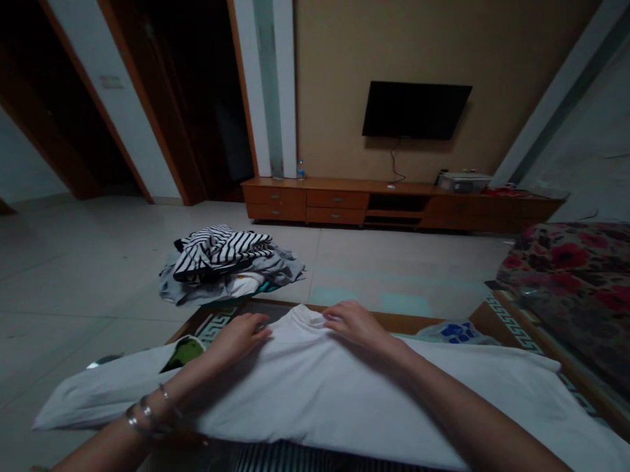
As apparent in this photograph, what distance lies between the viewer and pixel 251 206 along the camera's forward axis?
1.910 m

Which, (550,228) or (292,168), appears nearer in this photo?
(550,228)

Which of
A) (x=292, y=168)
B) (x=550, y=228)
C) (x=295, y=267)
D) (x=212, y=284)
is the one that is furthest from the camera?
(x=292, y=168)

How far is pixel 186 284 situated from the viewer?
0.463 m

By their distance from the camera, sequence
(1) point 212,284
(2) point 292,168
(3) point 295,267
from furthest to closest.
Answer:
1. (2) point 292,168
2. (3) point 295,267
3. (1) point 212,284

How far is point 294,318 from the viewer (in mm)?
435

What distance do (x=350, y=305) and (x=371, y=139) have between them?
1923 millimetres

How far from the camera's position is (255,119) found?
1.697m

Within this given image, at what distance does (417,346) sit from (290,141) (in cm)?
200.6

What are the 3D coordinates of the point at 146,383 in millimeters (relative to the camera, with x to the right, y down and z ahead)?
(-241, 283, 292)

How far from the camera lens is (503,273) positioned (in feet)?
3.518

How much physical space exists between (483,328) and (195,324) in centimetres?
89.6

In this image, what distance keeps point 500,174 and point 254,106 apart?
87.43 inches

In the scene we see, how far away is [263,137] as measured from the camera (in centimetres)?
178.1

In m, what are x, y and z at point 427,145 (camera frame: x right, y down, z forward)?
(0.967, -1.022, 1.750)

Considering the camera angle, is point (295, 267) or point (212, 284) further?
point (295, 267)

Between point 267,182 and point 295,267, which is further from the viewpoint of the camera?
point 267,182

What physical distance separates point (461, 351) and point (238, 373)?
0.404 m

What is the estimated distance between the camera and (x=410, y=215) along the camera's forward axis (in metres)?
1.767

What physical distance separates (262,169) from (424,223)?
5.395 feet

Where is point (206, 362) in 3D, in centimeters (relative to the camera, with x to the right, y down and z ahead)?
(-14.5, 22.6, 27.1)

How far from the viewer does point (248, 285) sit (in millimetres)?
488

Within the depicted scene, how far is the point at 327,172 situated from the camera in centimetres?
197.8
